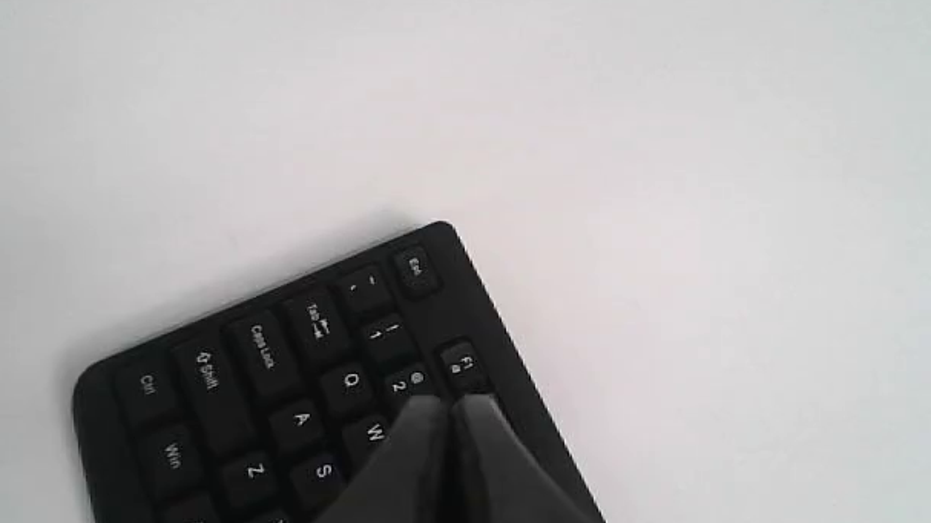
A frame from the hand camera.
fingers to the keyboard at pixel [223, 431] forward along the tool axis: 11 centimeters.
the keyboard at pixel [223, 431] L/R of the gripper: Left.
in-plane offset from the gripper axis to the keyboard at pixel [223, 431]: Left: 7 centimeters, down: 5 centimeters.
